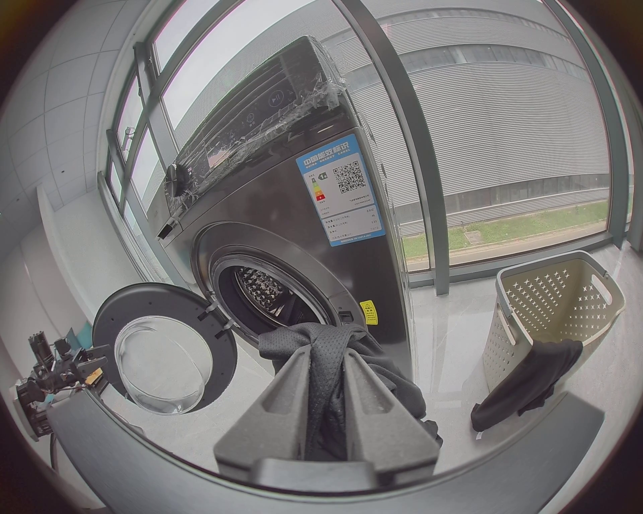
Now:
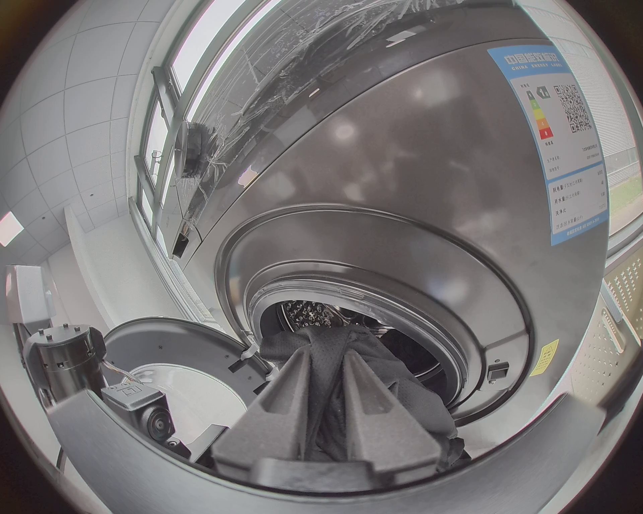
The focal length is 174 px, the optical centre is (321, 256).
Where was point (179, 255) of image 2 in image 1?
[163, 237]
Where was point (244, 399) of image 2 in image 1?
[207, 340]
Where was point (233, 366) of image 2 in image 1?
[201, 316]
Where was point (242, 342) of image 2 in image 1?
[207, 299]
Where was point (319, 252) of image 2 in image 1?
[243, 241]
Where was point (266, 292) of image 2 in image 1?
[221, 261]
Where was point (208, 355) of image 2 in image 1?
[183, 308]
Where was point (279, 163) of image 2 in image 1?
[222, 202]
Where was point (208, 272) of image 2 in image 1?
[186, 250]
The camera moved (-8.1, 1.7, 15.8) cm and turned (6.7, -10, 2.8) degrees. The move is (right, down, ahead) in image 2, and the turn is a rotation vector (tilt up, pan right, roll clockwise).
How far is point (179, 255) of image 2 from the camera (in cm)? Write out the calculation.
Match in image 1: (163, 237)
Lens distortion: too large to triangulate
Depth by eye ≈ 28.8 cm
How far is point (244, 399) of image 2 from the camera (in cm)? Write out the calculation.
Match in image 1: (207, 340)
Lens distortion: too large to triangulate
Depth by eye ≈ 28.4 cm
